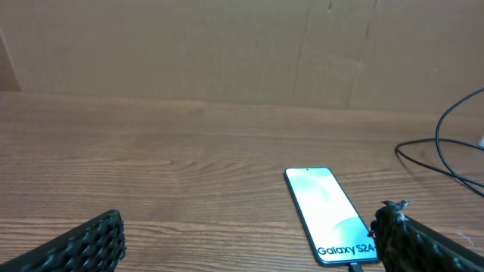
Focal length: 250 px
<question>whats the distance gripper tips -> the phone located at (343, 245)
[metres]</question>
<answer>0.228 m.</answer>
